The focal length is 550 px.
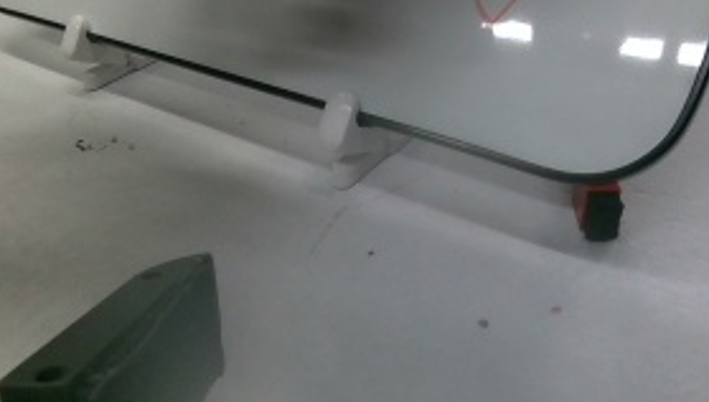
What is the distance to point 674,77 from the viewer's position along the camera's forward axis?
0.144 meters

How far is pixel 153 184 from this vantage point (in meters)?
0.233

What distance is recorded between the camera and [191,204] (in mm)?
219

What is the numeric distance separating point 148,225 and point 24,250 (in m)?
0.044

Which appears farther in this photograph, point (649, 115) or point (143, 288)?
point (649, 115)

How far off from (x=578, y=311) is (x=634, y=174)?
0.140 feet

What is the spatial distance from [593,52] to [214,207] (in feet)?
0.468

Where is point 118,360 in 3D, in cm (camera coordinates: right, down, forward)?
(-2.6, 1.8, 6.4)

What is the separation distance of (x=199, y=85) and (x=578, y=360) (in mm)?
227

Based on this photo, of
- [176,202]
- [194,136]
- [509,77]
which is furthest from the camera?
[194,136]

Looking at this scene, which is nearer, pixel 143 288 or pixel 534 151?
pixel 143 288

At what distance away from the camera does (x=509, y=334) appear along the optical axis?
0.152 metres

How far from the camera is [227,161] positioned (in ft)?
0.778

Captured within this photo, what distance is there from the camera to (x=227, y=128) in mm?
257

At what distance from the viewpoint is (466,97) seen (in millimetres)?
179

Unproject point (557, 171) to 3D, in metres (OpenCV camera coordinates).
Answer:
(0.061, -0.009, 0.161)

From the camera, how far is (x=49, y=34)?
37.0 centimetres

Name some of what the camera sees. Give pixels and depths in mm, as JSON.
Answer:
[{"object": "whiteboard", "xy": [263, 11], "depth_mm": 227}]
